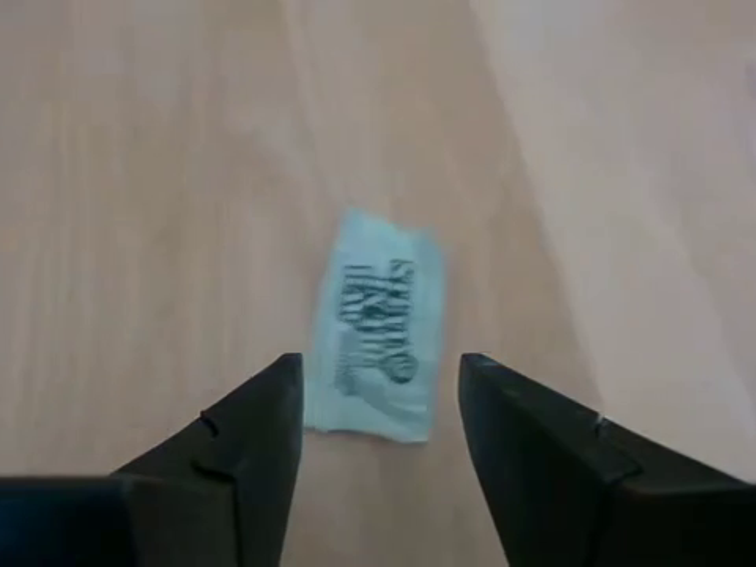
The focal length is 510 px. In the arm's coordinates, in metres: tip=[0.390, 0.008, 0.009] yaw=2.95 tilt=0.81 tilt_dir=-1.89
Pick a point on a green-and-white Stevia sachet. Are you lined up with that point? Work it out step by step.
Green-and-white Stevia sachet: pixel (370, 342)
Spot straight below the gripper: (365, 391)
Gap right in the image ≈ 0.002 m
Gap up in the image ≈ 0.013 m
Image right, in the arm's axes = (cos(yaw), sin(yaw)) = (cos(2.95), sin(2.95)) = (-0.982, 0.190)
Image up, in the arm's axes = (-sin(yaw), cos(yaw)) = (-0.190, -0.982)
Move = gap right * image right + gap up * image up = 0.002 * (-0.982, 0.190) + 0.013 * (-0.190, -0.982) = (-0.004, -0.012) m
New position = tip + move = (0.390, 0.008) + (-0.004, -0.012) = (0.386, -0.004) m
Length of the move = sqrt((-0.004)^2 + (-0.012)^2) = 0.013 m
Lined up (within 0.02 m)? 0.013 < 0.02, so yes
